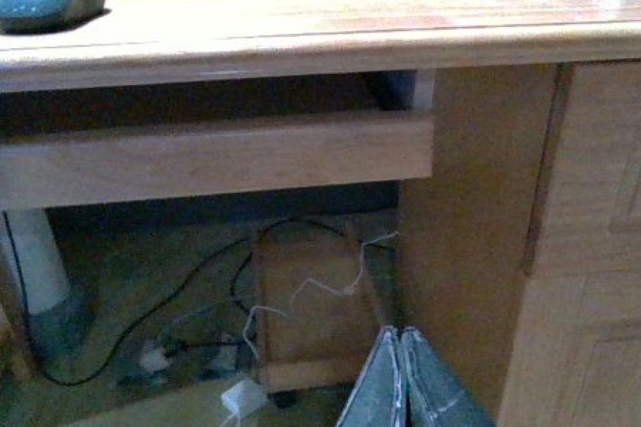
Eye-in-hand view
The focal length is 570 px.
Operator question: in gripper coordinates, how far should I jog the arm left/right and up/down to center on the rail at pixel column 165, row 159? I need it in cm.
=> Move the gripper 13 cm left and 8 cm down.
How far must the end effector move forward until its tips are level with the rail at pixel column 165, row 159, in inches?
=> 10 in in the pointing direction.
